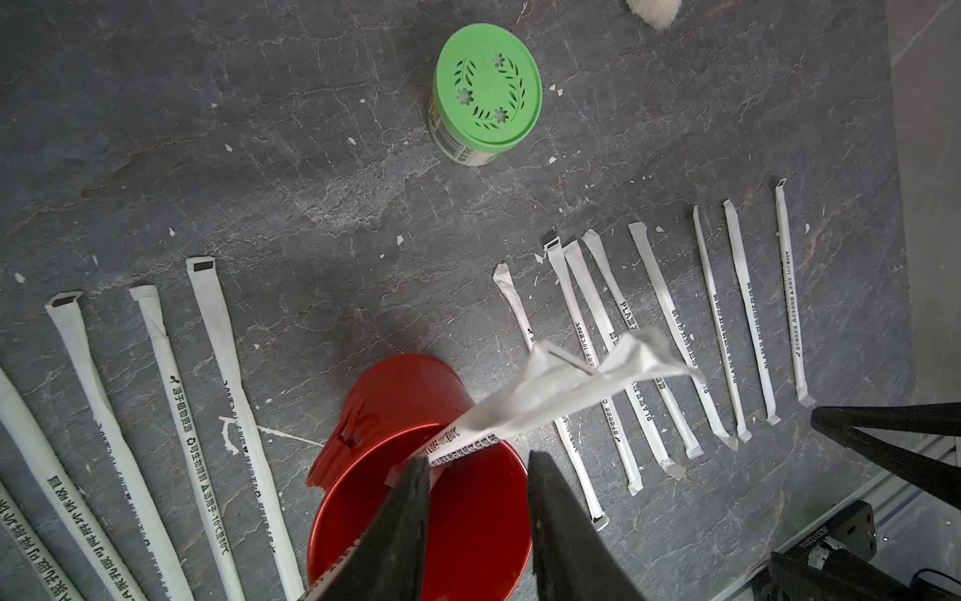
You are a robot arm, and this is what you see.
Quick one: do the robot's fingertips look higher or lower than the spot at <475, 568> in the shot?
higher
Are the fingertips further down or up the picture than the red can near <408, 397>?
down
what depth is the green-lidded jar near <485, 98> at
approx. 8.0 inches
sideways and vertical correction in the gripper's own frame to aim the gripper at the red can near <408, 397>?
left: 1.4 inches, down: 1.4 inches
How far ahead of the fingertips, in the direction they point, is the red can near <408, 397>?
approx. 2.6 inches
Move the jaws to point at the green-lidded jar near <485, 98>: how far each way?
right: 0.1 inches, up: 3.6 inches
